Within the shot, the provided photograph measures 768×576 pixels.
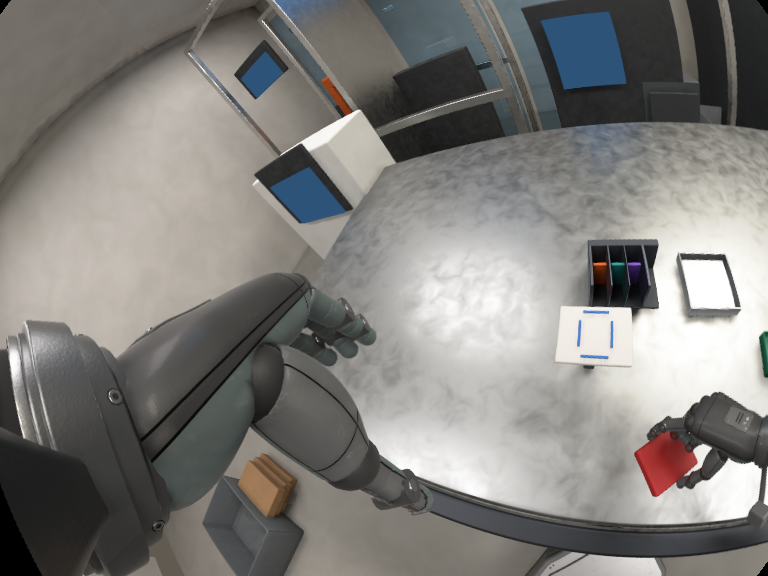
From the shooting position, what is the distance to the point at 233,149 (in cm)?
262.7

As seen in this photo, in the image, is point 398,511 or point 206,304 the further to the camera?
point 398,511

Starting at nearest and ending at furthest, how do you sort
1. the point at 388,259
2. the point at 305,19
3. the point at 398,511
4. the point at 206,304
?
the point at 206,304 → the point at 388,259 → the point at 398,511 → the point at 305,19

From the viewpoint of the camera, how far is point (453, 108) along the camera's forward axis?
1448mm

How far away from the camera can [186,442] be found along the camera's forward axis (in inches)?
1.77

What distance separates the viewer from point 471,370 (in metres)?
0.618

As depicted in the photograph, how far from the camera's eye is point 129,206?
181.0cm

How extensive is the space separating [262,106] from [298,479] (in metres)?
3.908

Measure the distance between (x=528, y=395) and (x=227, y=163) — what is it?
10.872 ft

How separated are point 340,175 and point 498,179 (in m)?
0.826

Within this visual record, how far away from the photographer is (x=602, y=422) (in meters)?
0.387

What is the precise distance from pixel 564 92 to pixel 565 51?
0.966ft

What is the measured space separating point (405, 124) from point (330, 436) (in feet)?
6.437

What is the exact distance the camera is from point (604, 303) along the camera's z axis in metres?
0.506

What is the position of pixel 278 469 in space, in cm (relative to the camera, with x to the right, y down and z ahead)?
(-73.9, 127.1, 161.4)

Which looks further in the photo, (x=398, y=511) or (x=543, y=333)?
(x=398, y=511)

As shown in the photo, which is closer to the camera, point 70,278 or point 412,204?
point 412,204

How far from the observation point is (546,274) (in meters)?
0.649

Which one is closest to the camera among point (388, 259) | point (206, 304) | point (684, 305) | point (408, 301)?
point (206, 304)

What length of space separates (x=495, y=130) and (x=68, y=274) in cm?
400.5

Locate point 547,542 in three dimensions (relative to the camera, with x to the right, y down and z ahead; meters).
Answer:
(0.273, 0.425, 0.280)

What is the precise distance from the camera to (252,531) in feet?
4.591

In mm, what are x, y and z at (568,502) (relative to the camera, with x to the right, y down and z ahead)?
(335, 390, 333)
